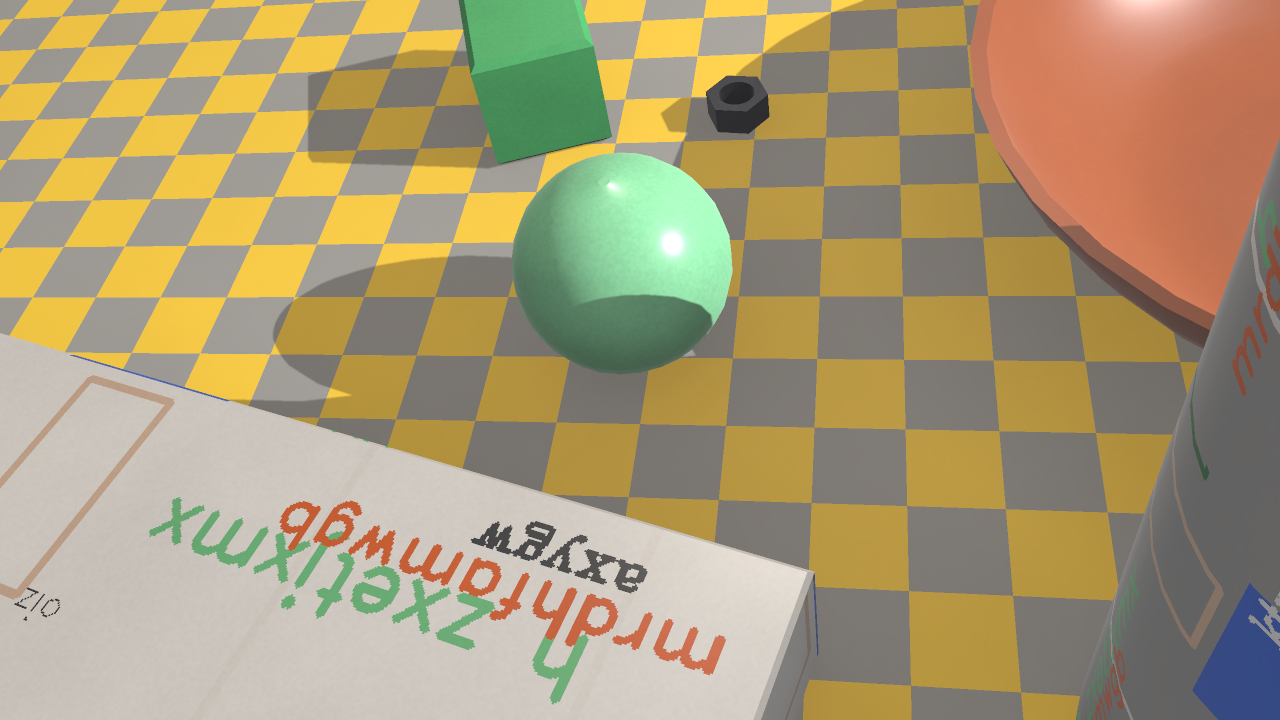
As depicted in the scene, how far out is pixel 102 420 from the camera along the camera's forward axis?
0.20 metres

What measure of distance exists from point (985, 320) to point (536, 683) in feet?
0.38

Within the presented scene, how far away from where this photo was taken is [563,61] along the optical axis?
0.838ft

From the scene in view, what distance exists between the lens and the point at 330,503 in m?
0.18

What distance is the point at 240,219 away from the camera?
0.904 ft

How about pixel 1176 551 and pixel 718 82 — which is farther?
pixel 718 82

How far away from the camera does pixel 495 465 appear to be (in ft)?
0.72

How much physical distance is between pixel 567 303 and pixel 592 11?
13.8 centimetres

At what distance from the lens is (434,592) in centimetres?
17.0

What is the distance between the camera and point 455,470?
184mm

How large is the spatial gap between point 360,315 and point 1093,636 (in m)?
0.16

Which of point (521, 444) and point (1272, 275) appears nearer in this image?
point (1272, 275)

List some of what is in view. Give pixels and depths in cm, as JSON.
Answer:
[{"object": "ball", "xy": [621, 263], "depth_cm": 19.7}, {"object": "nut", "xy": [737, 104], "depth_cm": 26.6}]

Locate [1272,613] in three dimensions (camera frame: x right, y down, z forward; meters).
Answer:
(0.055, 0.022, 0.101)

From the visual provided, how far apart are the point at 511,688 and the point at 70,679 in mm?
67

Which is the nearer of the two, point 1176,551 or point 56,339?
point 1176,551

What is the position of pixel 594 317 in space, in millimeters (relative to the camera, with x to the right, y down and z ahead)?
(-8, -7, 201)

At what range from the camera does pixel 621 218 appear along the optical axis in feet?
0.65
